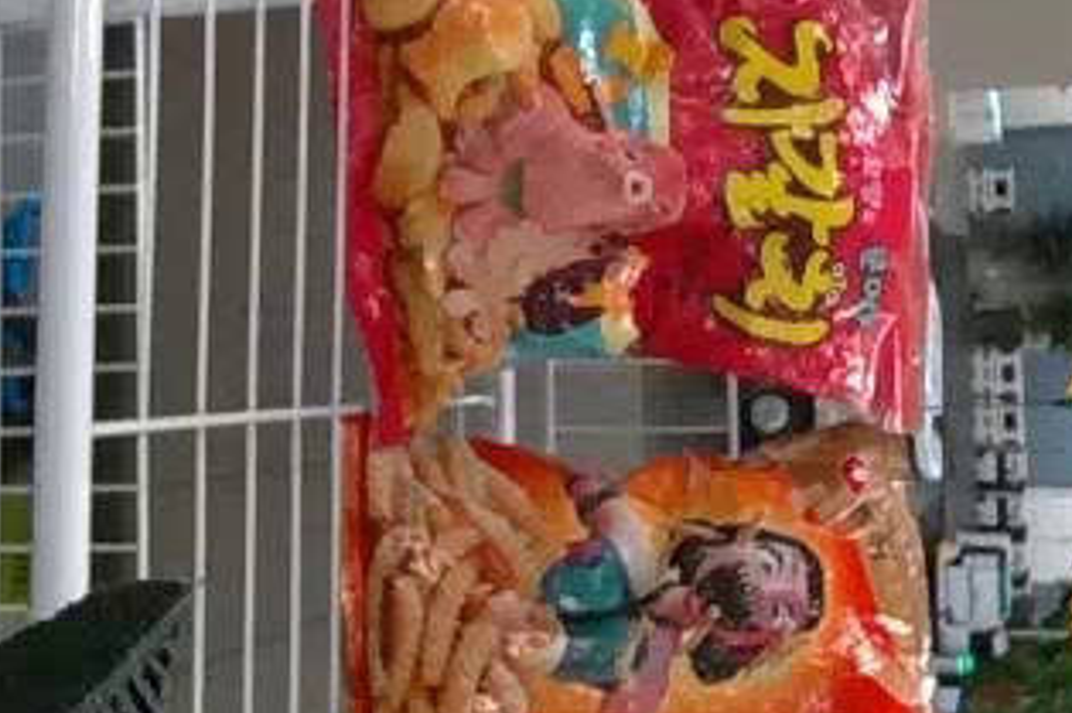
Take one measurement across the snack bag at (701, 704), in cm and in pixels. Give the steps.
Actual size ≈ 19.8 cm
Edge pixels: (353, 704), (930, 704)
Apparent size = 930 − 353 = 577 px
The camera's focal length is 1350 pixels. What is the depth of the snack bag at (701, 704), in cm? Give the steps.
Depth = focal length × actual size ÷ apparent size = 1350 × 19.8 ÷ 577 = 46.3 cm
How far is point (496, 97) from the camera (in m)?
0.434
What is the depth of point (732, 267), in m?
0.459
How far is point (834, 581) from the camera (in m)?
0.470
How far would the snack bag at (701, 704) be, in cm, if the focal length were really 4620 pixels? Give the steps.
Depth = focal length × actual size ÷ apparent size = 4620 × 19.8 ÷ 577 = 158.5 cm
